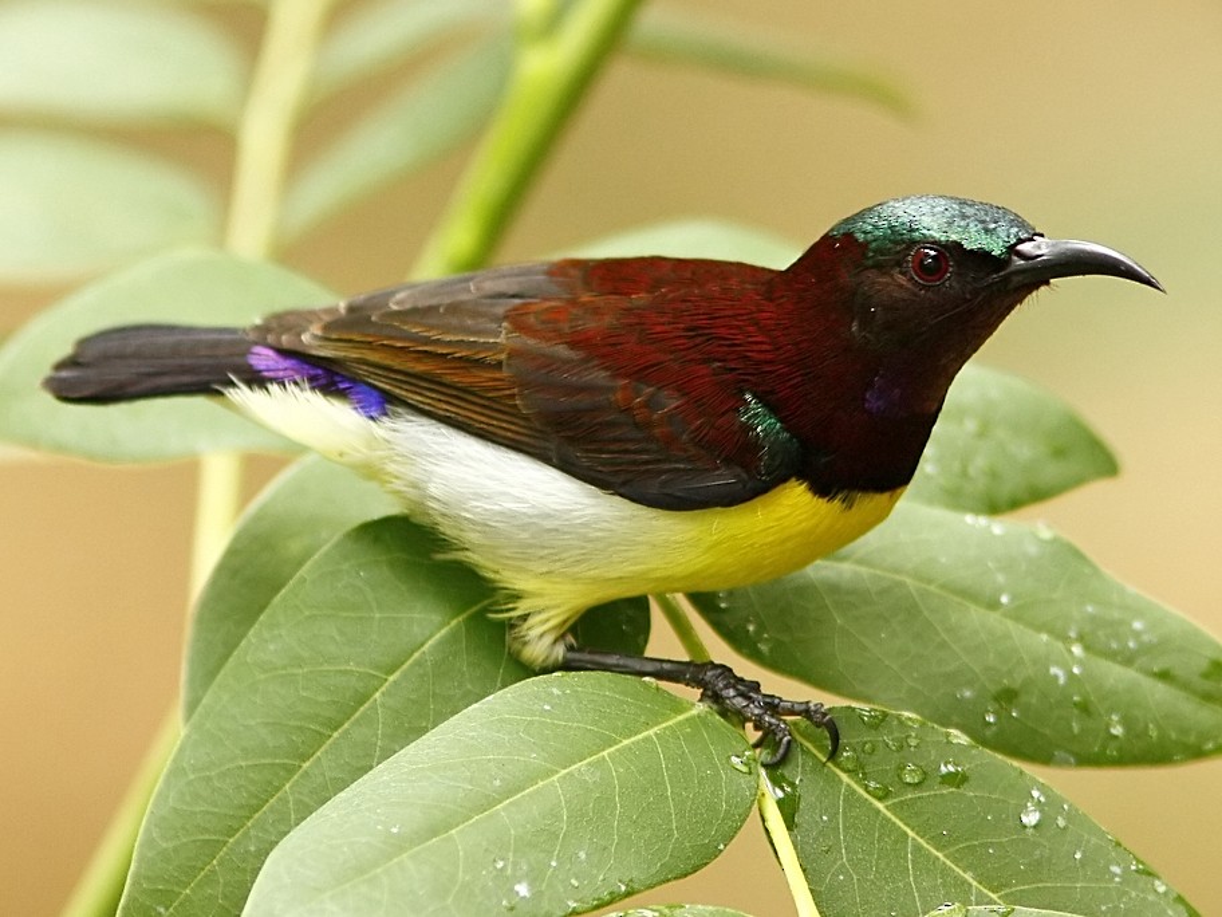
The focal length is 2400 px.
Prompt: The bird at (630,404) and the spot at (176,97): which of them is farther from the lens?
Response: Of the two, the bird at (630,404) and the spot at (176,97), the farther is the spot at (176,97).

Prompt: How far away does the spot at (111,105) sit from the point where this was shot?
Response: From the viewpoint of this photo, the spot at (111,105) is 0.264 m away.

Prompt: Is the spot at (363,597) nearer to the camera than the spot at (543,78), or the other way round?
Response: Between the spot at (543,78) and the spot at (363,597), the lens is nearest to the spot at (363,597).

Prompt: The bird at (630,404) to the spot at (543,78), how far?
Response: Between the bird at (630,404) and the spot at (543,78), the distance is 0.052 m.

